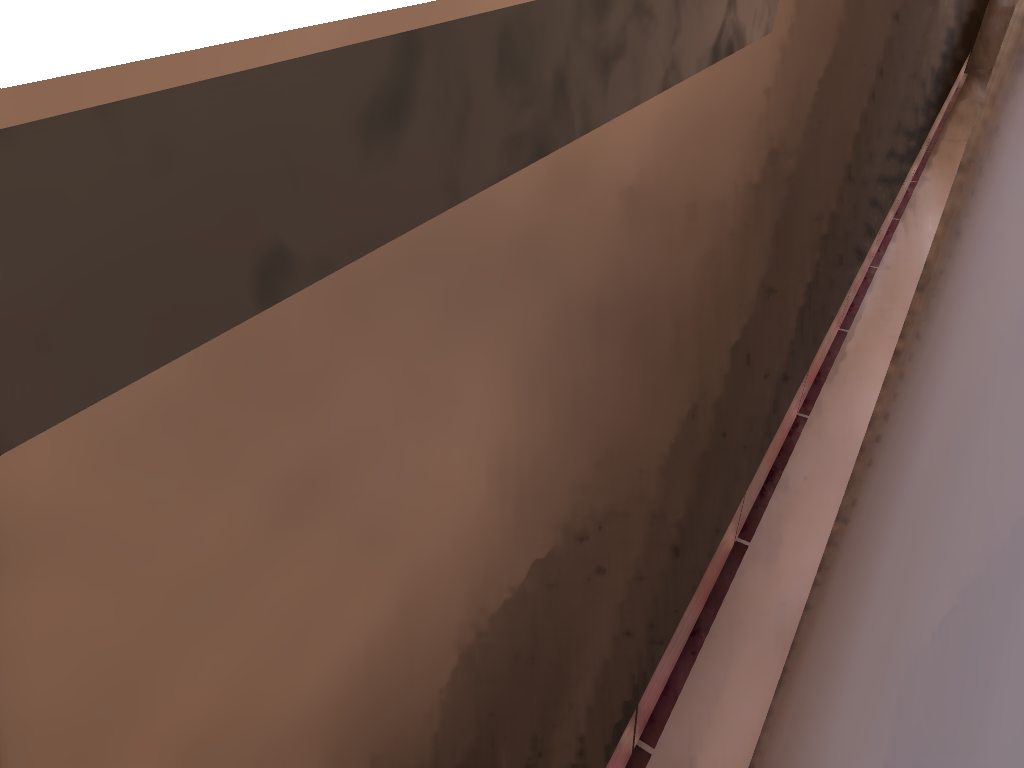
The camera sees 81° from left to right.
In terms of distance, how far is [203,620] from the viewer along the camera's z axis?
0.376 feet

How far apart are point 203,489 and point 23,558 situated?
26 millimetres

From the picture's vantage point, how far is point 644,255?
9.51 inches

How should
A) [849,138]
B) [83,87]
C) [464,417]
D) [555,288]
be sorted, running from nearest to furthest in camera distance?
[83,87]
[464,417]
[555,288]
[849,138]

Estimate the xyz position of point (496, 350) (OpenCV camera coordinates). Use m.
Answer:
(-0.004, -0.010, 0.172)

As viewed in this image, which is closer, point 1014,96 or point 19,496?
point 19,496

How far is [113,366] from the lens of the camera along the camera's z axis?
0.287 feet

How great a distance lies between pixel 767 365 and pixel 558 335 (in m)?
0.446

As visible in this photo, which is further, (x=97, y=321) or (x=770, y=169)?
(x=770, y=169)

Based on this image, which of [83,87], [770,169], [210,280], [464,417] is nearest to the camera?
[83,87]

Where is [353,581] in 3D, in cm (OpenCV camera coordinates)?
(-3.9, 4.9, 14.9)

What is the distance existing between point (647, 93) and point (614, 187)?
3.3 cm

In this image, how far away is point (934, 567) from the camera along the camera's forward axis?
0.049 m

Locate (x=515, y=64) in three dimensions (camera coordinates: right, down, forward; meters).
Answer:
(0.001, -0.075, 0.141)

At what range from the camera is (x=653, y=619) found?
488 millimetres

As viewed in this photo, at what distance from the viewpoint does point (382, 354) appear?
0.133m

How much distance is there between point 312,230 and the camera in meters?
0.109

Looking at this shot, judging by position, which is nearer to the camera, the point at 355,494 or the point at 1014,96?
the point at 355,494

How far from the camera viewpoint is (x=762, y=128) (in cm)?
32.6

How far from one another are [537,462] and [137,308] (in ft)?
0.489

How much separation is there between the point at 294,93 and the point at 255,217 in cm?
2.1

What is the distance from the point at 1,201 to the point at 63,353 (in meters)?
0.020

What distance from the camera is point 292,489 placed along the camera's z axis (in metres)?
0.123
